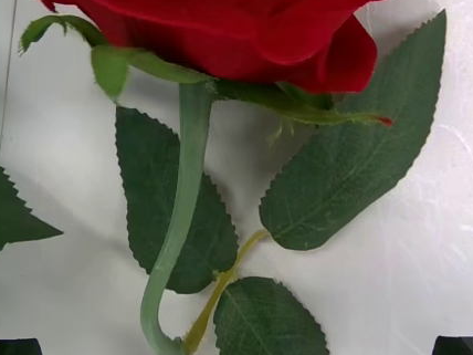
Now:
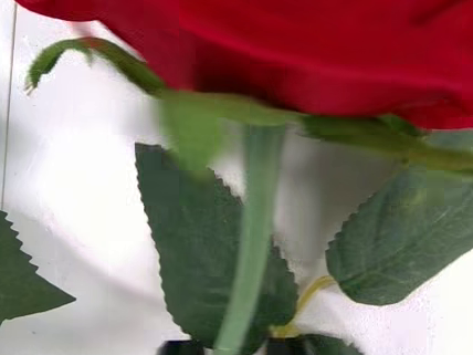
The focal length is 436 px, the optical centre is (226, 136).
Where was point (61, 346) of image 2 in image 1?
[46, 287]
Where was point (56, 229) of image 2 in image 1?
[45, 185]
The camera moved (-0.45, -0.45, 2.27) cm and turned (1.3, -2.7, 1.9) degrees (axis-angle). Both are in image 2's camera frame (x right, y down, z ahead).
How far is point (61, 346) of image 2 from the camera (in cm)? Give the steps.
Match in image 1: (46, 287)
Lens distortion: small
Without the rotation = (46, 287) rotated by (-1.3, 2.7, -1.9) degrees = (73, 301)
Shift in y = 301 - 346 = -45 px
Pixels from centre = 301 - 136 = 165 px
Depth = (focal length · move down - pixels from centre · move ahead) / shift = (436 · (-0.45) - 165 · 2.27) / (-45) = (-196.2 - 374.55) / (-45) = -570.75 / (-45) = 12.7 cm
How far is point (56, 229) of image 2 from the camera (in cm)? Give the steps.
Match in image 1: (45, 185)
Lens distortion: small
Without the rotation = (45, 185) rotated by (-1.3, 2.7, -1.9) degrees = (70, 200)
Shift in y = 200 - 229 = -29 px
Pixels from centre = 200 - 136 = 64 px
Depth = (focal length · move down - pixels from centre · move ahead) / shift = (436 · (-0.45) - 64 · 2.27) / (-29) = (-196.2 - 145.28) / (-29) = -341.48 / (-29) = 11.8 cm
